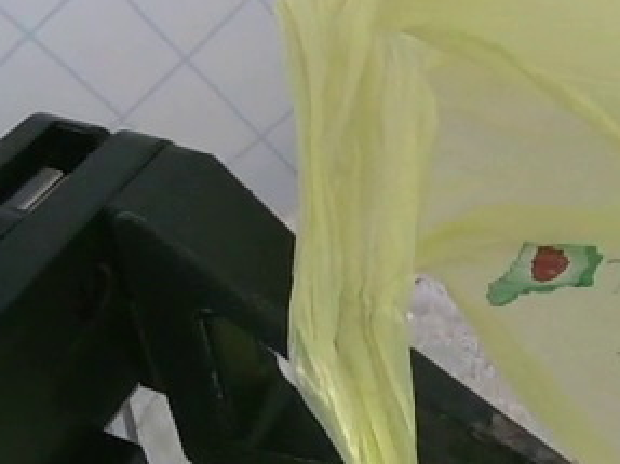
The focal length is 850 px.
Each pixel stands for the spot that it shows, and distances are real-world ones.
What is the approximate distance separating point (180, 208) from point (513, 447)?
60mm

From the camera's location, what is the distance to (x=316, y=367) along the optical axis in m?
0.117

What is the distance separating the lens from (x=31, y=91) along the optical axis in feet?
1.992

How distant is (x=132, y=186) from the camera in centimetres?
13.2

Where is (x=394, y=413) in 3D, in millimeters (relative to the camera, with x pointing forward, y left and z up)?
(112, -11, -24)

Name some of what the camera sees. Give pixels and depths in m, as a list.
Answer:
- bag (359, 352): 0.118 m

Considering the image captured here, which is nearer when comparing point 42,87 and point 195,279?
point 195,279

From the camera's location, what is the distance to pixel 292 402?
0.158 m

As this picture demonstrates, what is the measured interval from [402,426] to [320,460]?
0.131 ft

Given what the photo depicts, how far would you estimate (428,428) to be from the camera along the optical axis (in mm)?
121

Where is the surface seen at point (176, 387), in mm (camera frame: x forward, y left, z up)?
(151, 23, -27)

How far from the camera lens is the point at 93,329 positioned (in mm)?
135

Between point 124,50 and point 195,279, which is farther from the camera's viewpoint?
point 124,50

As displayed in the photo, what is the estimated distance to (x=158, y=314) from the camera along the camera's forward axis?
0.455 ft

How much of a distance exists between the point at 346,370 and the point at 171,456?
1.572 feet

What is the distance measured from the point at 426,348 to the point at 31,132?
367 millimetres

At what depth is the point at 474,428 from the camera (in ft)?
0.385
